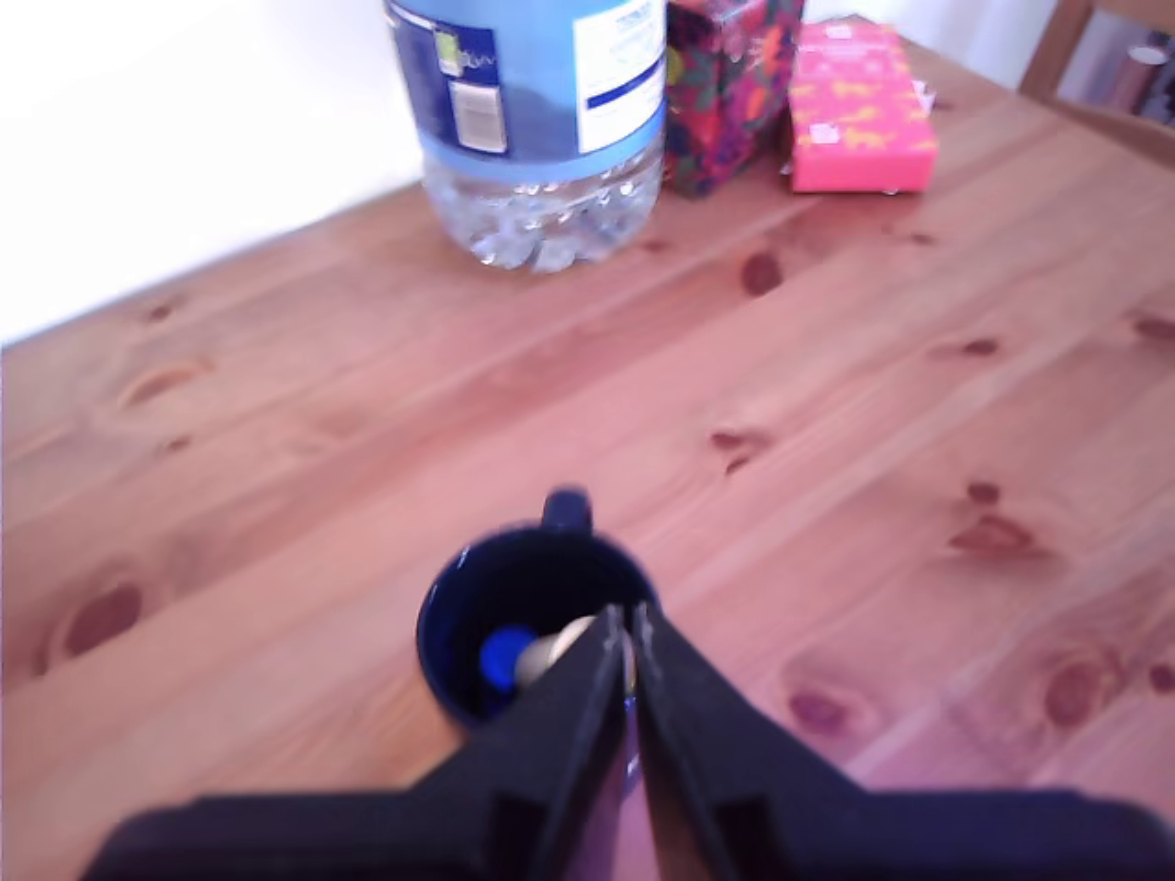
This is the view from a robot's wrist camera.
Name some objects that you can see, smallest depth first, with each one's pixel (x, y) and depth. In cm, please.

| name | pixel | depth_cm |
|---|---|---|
| dark blue mug | [546, 575] | 31.3 |
| blue bottle cap | [500, 652] | 31.5 |
| clear plastic water bottle | [540, 122] | 43.6 |
| dark floral box | [729, 61] | 50.3 |
| pink patterned box | [861, 120] | 56.3 |

